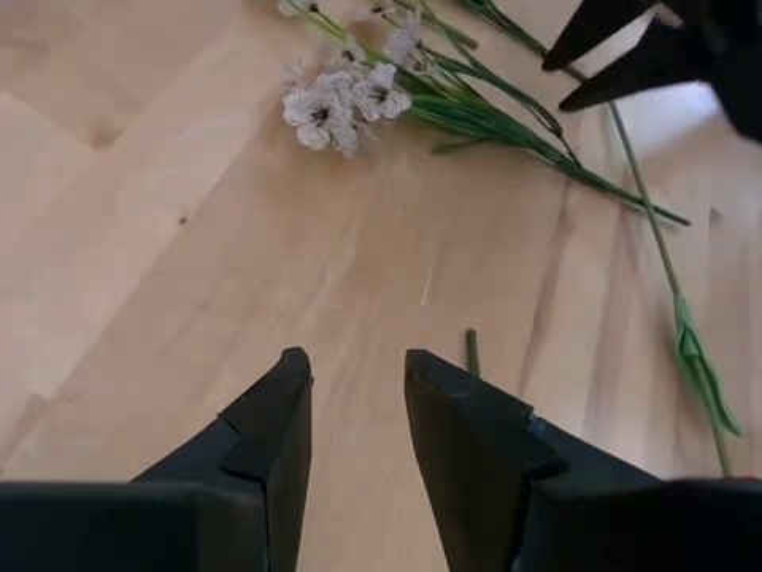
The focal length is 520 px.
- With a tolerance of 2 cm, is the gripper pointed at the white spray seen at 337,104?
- no
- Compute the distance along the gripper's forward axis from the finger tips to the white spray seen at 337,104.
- approximately 16.3 cm
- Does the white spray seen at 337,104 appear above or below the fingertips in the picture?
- above
